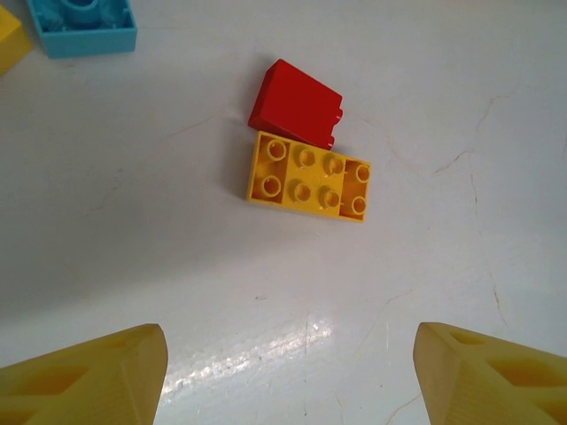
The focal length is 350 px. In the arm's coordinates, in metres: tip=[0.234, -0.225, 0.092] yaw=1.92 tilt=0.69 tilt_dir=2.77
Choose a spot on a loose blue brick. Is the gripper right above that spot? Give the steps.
Loose blue brick: at (84, 27)
Spot straight below the gripper: (211, 296)
Offset right in the picture: about -0.052 m
Offset up in the picture: about 0.104 m
Picture right, in the arm's axes = (cos(yaw), sin(yaw)) = (cos(1.92), sin(1.92)) = (-0.342, 0.940)
Picture up, in the arm's axes = (-sin(yaw), cos(yaw)) = (-0.940, -0.342)
Move = offset right * picture right + offset up * picture up = -0.052 * (-0.342, 0.940) + 0.104 * (-0.940, -0.342) = (-0.080, -0.084) m
New position = tip + move = (0.234, -0.225) + (-0.080, -0.084) = (0.154, -0.309) m
Distance to move = sqrt((-0.080)^2 + (-0.084)^2) = 0.116 m
Lined up (within 0.02 m)? 0.116 >= 0.02, so no
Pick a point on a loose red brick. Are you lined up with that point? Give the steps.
Loose red brick: at (297, 116)
Spot straight below the gripper: (211, 296)
Offset right in the picture: about 0.036 m
Offset up in the picture: about 0.084 m
Picture right, in the arm's axes = (cos(yaw), sin(yaw)) = (cos(1.92), sin(1.92)) = (-0.342, 0.940)
Picture up, in the arm's axes = (-sin(yaw), cos(yaw)) = (-0.940, -0.342)
Move = offset right * picture right + offset up * picture up = 0.036 * (-0.342, 0.940) + 0.084 * (-0.940, -0.342) = (-0.091, 0.005) m
New position = tip + move = (0.234, -0.225) + (-0.091, 0.005) = (0.143, -0.220) m
Distance to move = sqrt((-0.091)^2 + 0.005^2) = 0.091 m
Lined up (within 0.02 m)? 0.091 >= 0.02, so no
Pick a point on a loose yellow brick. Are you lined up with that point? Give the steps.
Loose yellow brick: at (306, 177)
Spot straight below the gripper: (211, 296)
Offset right in the picture: about 0.039 m
Offset up in the picture: about 0.055 m
Picture right, in the arm's axes = (cos(yaw), sin(yaw)) = (cos(1.92), sin(1.92)) = (-0.342, 0.940)
Picture up, in the arm's axes = (-sin(yaw), cos(yaw)) = (-0.940, -0.342)
Move = offset right * picture right + offset up * picture up = 0.039 * (-0.342, 0.940) + 0.055 * (-0.940, -0.342) = (-0.065, 0.018) m
New position = tip + move = (0.234, -0.225) + (-0.065, 0.018) = (0.169, -0.207) m
Distance to move = sqrt((-0.065)^2 + 0.018^2) = 0.067 m
Lined up (within 0.02 m)? 0.067 >= 0.02, so no
